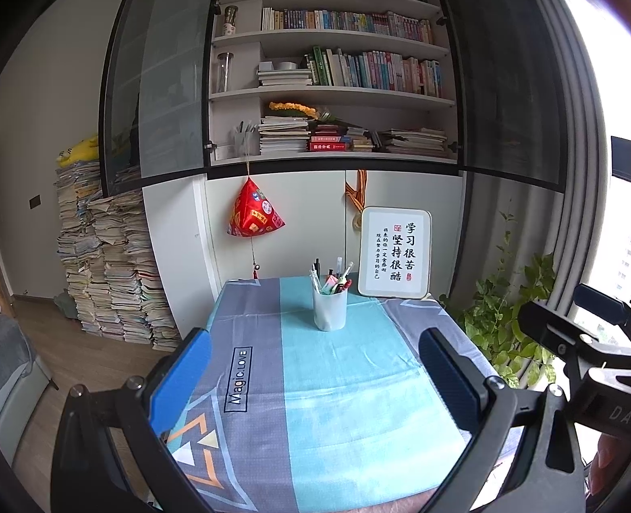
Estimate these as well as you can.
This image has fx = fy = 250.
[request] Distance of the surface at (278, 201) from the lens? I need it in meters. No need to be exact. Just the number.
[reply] 0.88
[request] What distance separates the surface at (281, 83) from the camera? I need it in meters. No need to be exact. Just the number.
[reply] 0.76
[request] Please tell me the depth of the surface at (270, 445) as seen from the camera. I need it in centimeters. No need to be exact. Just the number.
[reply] 27
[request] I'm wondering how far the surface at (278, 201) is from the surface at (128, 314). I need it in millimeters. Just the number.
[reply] 1051
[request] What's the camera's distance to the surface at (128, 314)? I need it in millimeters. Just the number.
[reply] 1050
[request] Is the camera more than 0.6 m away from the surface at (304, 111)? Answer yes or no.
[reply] Yes
